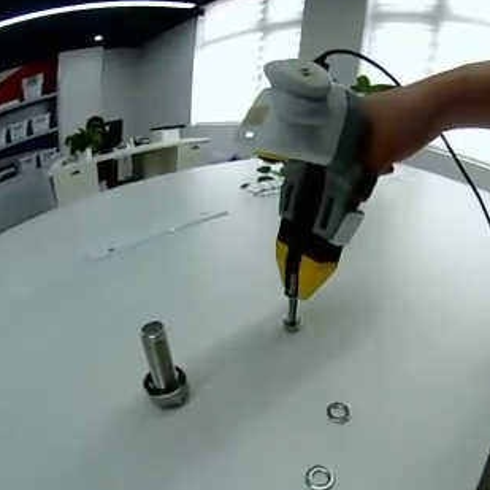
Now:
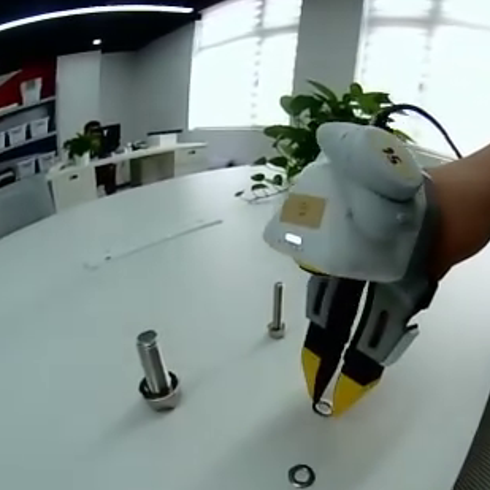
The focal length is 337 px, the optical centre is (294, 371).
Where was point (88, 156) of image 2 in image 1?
[90, 151]
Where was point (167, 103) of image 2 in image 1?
[170, 99]
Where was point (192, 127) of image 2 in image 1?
[195, 122]
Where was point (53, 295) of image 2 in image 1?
[54, 288]
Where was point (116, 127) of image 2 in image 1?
[118, 123]
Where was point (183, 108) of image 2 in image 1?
[186, 103]
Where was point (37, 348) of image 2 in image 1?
[37, 342]
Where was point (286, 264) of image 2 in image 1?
hidden
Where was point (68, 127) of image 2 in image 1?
[70, 123]
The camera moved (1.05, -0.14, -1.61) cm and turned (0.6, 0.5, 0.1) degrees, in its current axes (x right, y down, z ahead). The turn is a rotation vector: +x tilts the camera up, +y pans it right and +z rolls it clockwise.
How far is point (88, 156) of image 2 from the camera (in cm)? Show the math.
Same point in image 1: (90, 151)
Lens distortion: too large to triangulate
Depth by eye ≈ 215.3 cm
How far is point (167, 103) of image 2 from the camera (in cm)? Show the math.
Same point in image 1: (170, 99)
Lens distortion: too large to triangulate
Depth by eye ≈ 308.5 cm
